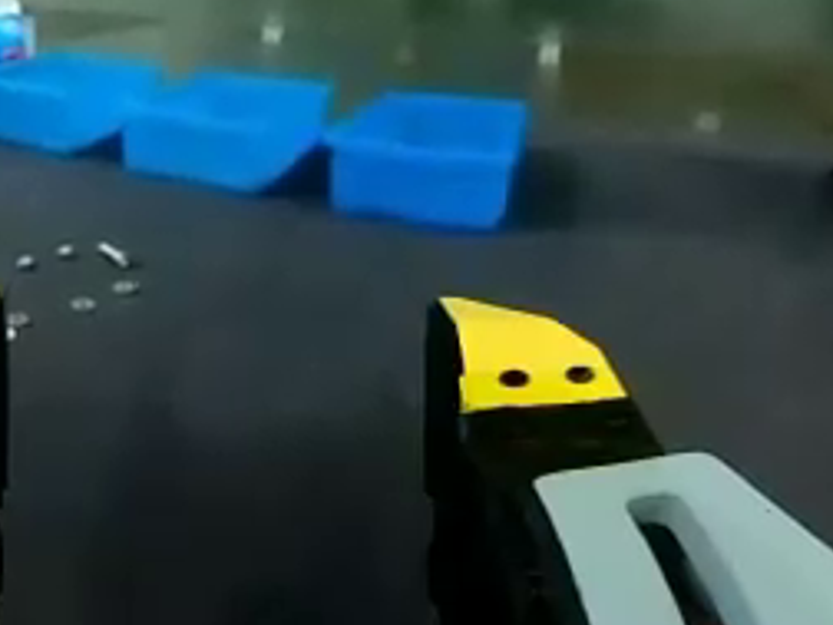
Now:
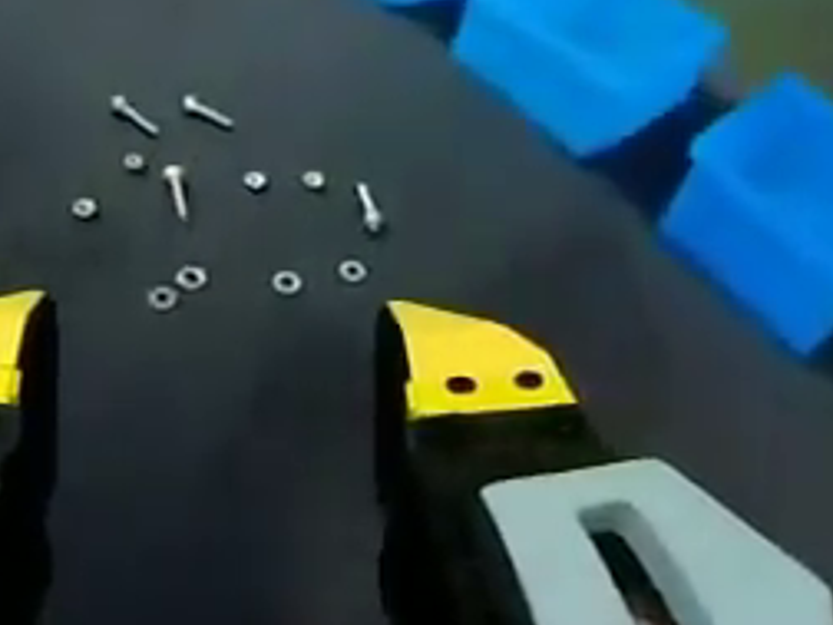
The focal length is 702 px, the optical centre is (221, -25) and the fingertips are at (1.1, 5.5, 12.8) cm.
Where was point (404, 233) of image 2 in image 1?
[150, 262]
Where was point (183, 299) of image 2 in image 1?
[20, 331]
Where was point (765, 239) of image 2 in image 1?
[418, 174]
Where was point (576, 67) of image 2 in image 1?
[228, 133]
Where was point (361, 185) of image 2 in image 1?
[102, 244]
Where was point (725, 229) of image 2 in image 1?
[382, 180]
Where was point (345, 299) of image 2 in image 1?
[128, 306]
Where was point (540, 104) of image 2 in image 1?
[208, 171]
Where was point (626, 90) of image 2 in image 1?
[270, 135]
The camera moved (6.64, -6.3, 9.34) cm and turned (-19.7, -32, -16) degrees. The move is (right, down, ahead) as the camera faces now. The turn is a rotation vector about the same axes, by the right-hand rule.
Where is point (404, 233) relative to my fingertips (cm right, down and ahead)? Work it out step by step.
Match in image 1: (150, 262)
Lens distortion: noticeable, but triangulation still works here
Without the rotation = (150, 262) rotated by (19.7, 32, 16) degrees = (508, 41)
Parallax in y = 41 - 233 = -192 px
Pixels from centre = 41 - (-25) = 66 px
Depth = (focal length × move down - pixels from centre × move ahead) / parallax = (702 × (-6.3) - 66 × 9.34) / (-192) = (-4422.6 - 616.44) / (-192) = -5039.04 / (-192) = 26.2 cm
Right of the camera ≈ 7.4 cm
Down from the camera ≈ 10.3 cm
Offset = (right, down, depth) - fingertips = (7.4, 10.3, 26.2) - (1.1, 5.5, 12.8) = (6.3, 4.8, 13.4) cm
Would closing now pinch that exact spot? no
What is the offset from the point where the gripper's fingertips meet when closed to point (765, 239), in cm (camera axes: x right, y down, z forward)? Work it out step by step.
Match in image 1: (418, 174)
Lens distortion: too large to triangulate
Depth by eye ≈ 22.0 cm
Right of the camera ≈ 23.6 cm
Down from the camera ≈ 11.5 cm
Offset = (right, down, depth) - fingertips = (23.6, 11.5, 22.0) - (1.1, 5.5, 12.8) = (22.5, 6.0, 9.2) cm
Would closing now pinch that exact spot? no
